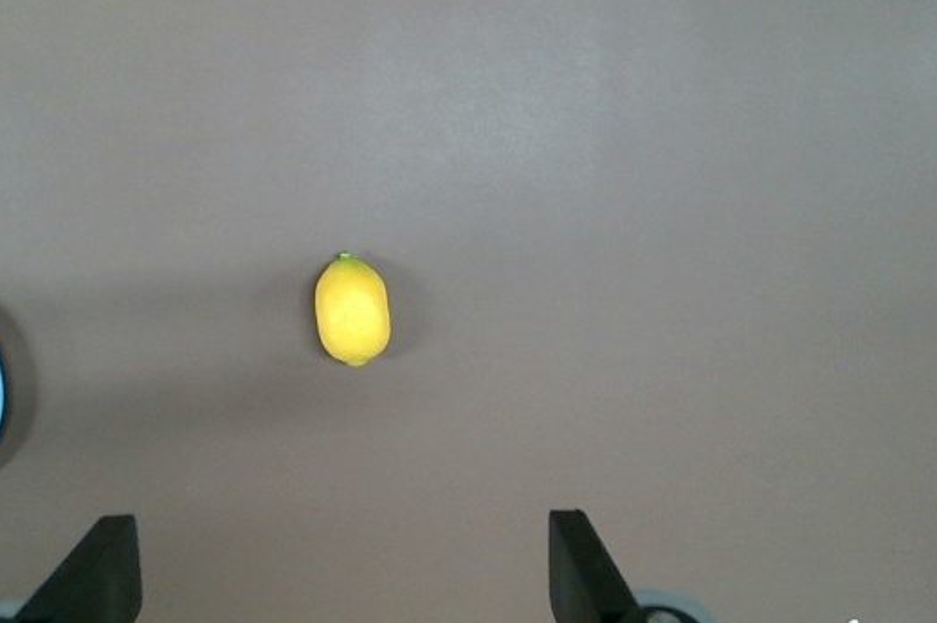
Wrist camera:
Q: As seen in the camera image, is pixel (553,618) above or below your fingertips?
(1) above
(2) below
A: 2
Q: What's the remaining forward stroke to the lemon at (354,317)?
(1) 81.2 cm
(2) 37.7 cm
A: 2
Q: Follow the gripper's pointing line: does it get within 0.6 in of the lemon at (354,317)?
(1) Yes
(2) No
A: 2
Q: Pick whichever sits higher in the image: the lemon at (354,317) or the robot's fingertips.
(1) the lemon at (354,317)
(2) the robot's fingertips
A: 1
